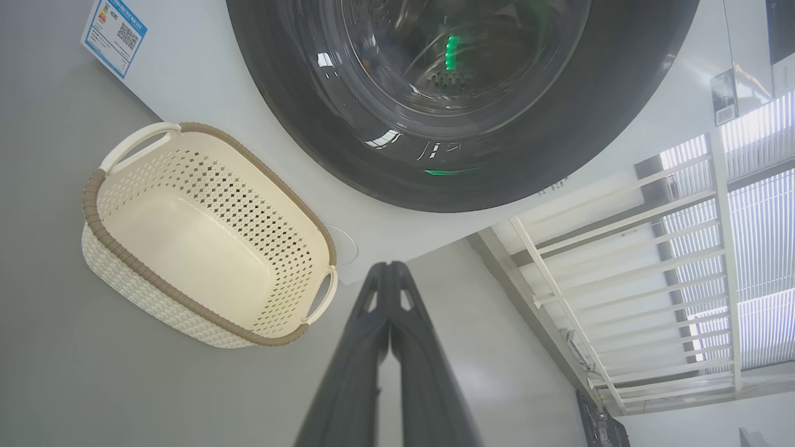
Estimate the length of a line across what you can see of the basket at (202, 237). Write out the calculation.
Actual size ≈ 28.3 cm
Edge pixels: (107, 157), (307, 326)
Apparent size = √((307 − 107)² + (326 − 157)²) = 262 px
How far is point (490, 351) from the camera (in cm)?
110.9
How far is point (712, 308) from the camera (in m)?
1.478
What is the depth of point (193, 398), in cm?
36.9
